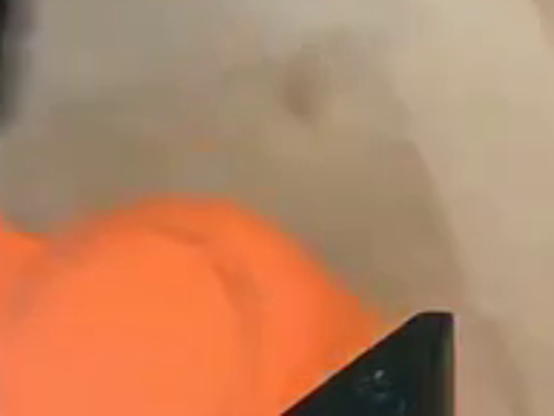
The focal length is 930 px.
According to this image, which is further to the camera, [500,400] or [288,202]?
[288,202]

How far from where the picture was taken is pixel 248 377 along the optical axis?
22.5 cm

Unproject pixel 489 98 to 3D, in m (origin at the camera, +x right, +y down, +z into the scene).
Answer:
(0.057, -0.030, 0.247)

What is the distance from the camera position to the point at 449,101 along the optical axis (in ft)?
0.822

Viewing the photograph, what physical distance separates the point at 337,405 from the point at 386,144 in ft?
0.573

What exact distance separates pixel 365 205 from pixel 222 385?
58 millimetres

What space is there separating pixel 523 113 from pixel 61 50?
5.55 inches

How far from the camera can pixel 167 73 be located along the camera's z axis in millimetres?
284

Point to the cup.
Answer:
[136,397]

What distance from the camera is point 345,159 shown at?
0.830 feet

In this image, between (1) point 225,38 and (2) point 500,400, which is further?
(1) point 225,38

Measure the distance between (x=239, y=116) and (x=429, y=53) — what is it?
0.056 meters

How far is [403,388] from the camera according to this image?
0.083 metres

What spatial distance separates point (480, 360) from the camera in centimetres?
21.7

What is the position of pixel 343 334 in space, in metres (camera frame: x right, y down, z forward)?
(0.017, 0.031, 0.229)

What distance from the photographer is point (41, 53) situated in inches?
11.89

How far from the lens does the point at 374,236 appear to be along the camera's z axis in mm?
240
